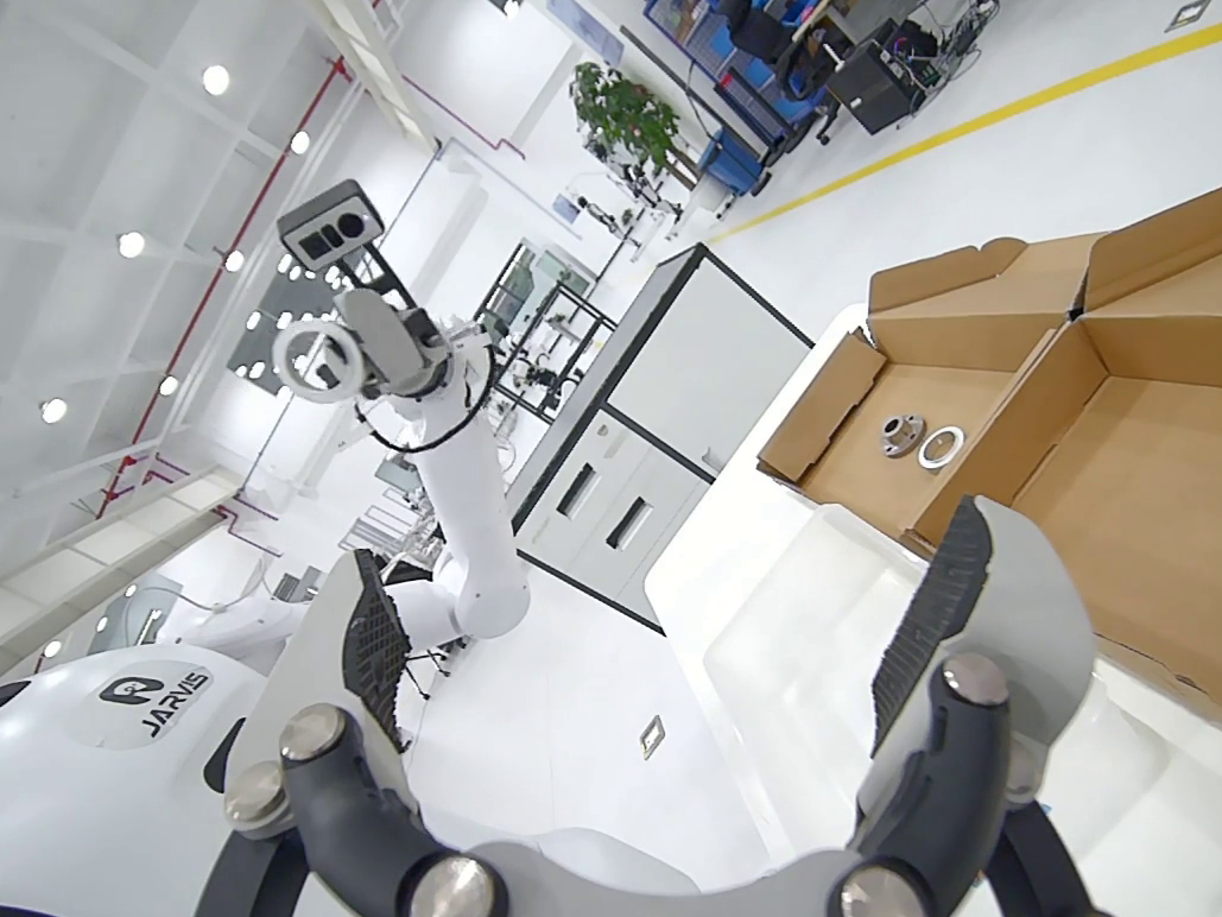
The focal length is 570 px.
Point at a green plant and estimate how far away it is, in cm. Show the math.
Pixel: (615, 106)
Edges: (572, 85), (672, 144)
Size in the image = sqrt((672 - 572)^2 + (144 - 85)^2) = 116 px
True size ≈ 98.6 cm
Depth = focal length * true size / size in the image = 570 * 98.6 / 116 = 484.5 cm
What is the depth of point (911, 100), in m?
3.271
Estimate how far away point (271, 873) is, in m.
0.074
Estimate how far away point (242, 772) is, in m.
0.078
